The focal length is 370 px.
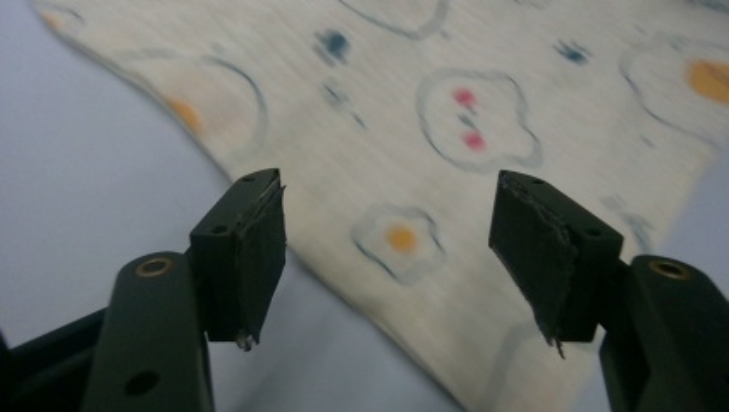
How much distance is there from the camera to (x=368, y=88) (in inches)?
6.46

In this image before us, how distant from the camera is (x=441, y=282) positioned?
127mm

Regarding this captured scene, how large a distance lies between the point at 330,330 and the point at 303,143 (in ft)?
0.238

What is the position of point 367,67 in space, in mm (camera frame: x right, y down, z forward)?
(1, -63, 170)

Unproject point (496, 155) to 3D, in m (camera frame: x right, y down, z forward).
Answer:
(0.053, -0.021, 0.152)

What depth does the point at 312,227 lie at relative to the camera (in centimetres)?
13.2

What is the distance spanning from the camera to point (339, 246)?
0.130 metres

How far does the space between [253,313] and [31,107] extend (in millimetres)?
142

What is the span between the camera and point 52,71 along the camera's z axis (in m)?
0.156

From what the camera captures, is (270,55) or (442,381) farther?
(270,55)

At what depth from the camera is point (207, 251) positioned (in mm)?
72

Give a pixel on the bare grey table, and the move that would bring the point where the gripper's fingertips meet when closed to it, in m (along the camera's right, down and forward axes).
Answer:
[78, 172], offset (-0.115, -0.014, 0.024)

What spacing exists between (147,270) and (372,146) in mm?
97

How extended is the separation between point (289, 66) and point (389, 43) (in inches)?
1.93

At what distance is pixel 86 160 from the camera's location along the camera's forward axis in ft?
0.453

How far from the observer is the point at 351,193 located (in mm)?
140

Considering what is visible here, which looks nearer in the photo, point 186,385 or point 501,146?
point 186,385

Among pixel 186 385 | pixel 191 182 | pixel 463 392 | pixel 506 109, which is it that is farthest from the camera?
pixel 506 109
